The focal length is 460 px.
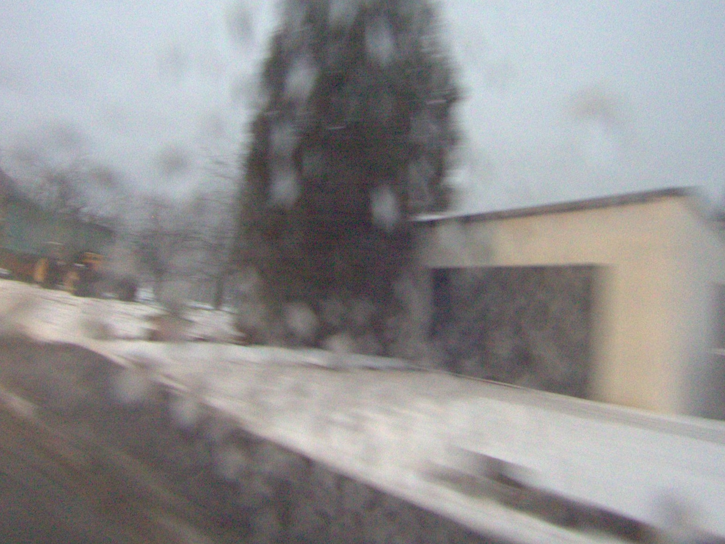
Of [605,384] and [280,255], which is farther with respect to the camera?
[280,255]

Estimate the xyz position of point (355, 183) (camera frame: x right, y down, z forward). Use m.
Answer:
(-0.13, -1.54, 8.36)

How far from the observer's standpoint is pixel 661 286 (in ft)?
22.0

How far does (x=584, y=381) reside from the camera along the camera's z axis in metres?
7.54

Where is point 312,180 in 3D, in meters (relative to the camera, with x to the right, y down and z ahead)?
(-0.92, -1.62, 8.45)

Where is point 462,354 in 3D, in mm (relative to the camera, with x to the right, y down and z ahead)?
(2061, 1626, 9506)

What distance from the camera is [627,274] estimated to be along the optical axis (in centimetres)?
710

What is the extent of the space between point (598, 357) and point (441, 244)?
153 inches

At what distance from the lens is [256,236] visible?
29.0ft

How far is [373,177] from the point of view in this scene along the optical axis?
8.62 m

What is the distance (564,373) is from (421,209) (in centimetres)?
393

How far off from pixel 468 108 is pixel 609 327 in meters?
7.05

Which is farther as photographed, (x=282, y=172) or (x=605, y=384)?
(x=282, y=172)

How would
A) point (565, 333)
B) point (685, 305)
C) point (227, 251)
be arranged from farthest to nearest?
point (227, 251)
point (565, 333)
point (685, 305)

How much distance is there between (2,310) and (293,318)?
223 inches

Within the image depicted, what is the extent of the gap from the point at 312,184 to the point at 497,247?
371 cm

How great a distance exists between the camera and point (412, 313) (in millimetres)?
10488

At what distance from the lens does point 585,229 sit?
25.2ft

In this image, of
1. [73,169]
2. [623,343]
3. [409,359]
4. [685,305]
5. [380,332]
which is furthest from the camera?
[73,169]

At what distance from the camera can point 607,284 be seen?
7259 millimetres

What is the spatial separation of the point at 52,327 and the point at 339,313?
5.00m

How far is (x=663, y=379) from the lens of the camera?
21.3ft
